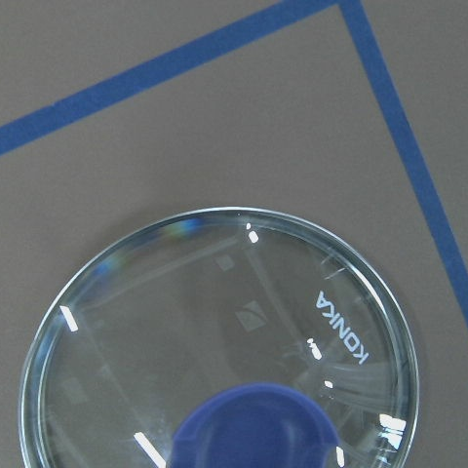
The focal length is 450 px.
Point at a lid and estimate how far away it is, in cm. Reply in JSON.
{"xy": [228, 336], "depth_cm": 20.8}
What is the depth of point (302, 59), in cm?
20.0
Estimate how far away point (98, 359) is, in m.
0.201
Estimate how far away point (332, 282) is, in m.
0.213
